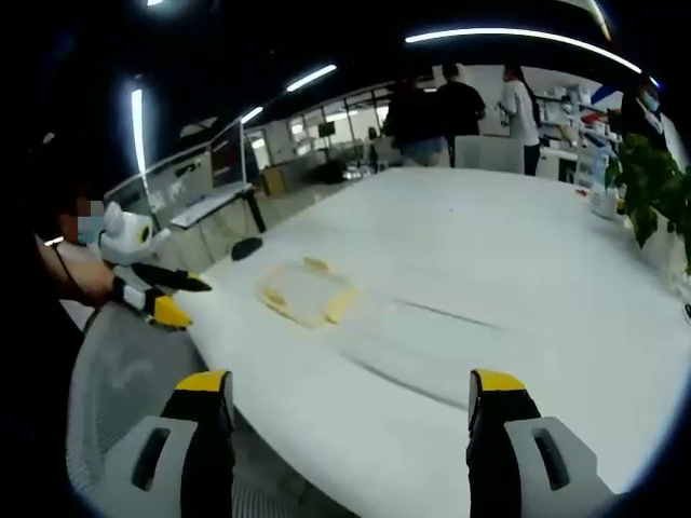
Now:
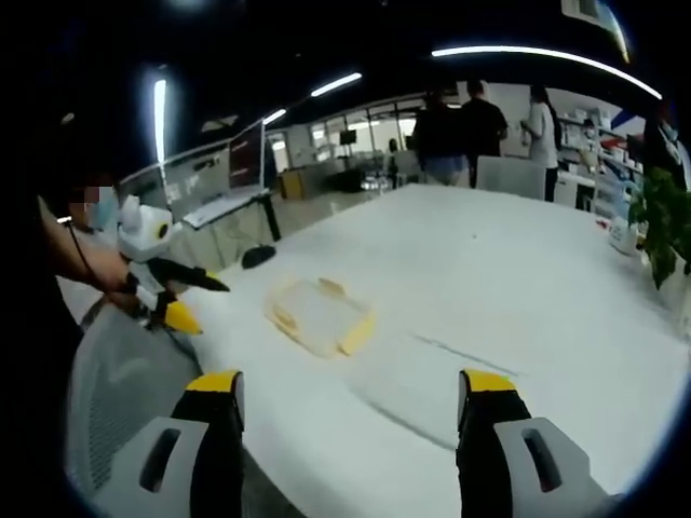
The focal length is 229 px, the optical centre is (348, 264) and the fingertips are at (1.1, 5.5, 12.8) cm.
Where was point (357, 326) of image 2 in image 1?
[342, 297]
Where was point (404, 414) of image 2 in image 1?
[395, 373]
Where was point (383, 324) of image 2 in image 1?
[368, 293]
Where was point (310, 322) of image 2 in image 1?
[298, 298]
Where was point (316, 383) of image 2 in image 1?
[307, 351]
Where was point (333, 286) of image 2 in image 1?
[317, 264]
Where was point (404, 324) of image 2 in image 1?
[388, 291]
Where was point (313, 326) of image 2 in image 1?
[301, 301]
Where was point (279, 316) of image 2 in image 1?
[268, 296]
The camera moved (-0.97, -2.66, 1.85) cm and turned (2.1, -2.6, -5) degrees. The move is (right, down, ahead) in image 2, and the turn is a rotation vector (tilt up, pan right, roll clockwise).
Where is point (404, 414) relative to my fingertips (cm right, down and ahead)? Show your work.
Match in image 1: (395, 373)
Lens distortion: too large to triangulate
Depth ≈ 18.8 cm
Right of the camera ≈ 5.5 cm
Down from the camera ≈ 15.0 cm
From the fingertips = (right, down, depth) - fingertips = (5.5, 15.0, 18.8) - (1.1, 5.5, 12.8) = (4.4, 9.5, 6.0) cm
Between the fingers? no
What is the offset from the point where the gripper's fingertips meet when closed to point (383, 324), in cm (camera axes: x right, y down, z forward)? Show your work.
Match in image 1: (368, 293)
Lens distortion: too large to triangulate
Depth ≈ 31.0 cm
Right of the camera ≈ 4.9 cm
Down from the camera ≈ 8.3 cm
From the fingertips = (right, down, depth) - fingertips = (4.9, 8.3, 31.0) - (1.1, 5.5, 12.8) = (3.8, 2.8, 18.2) cm
Between the fingers? no
